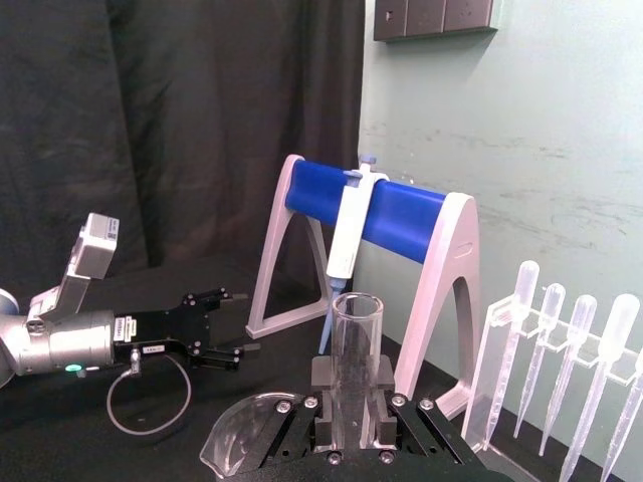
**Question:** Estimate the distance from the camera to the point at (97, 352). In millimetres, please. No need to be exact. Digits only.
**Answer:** 387

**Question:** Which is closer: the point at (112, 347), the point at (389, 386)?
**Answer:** point at (389, 386)

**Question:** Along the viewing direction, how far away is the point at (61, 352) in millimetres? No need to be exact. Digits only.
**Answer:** 373

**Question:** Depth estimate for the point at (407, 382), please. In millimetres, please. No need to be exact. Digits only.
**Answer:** 388

